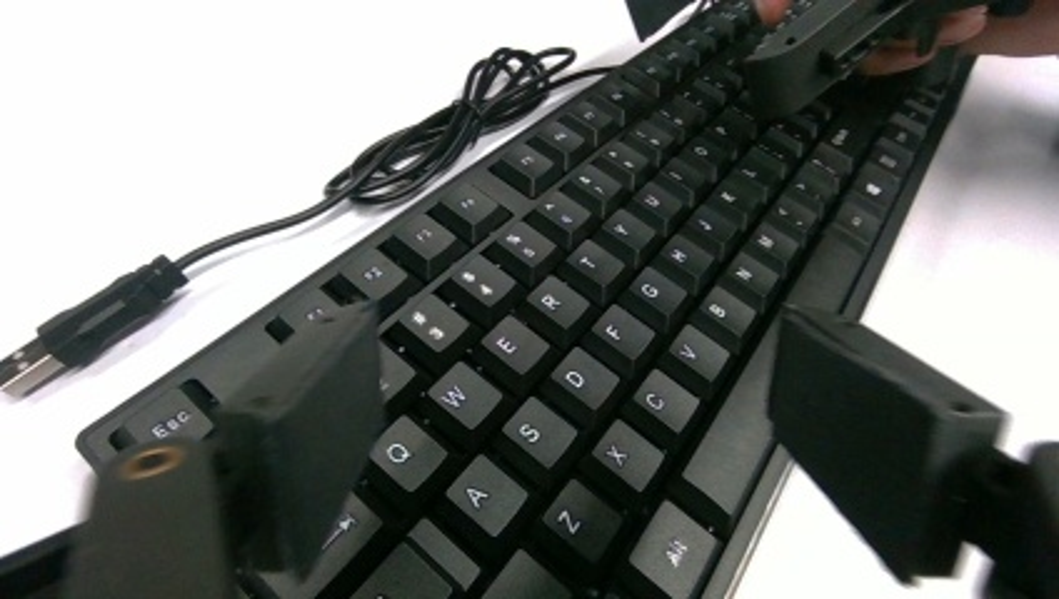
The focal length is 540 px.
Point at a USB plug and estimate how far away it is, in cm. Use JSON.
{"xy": [83, 330], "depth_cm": 13.5}
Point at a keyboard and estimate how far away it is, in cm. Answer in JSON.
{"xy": [585, 275], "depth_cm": 15.7}
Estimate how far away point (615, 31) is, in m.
0.283
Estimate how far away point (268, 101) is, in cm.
21.4
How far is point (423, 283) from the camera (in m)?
0.152
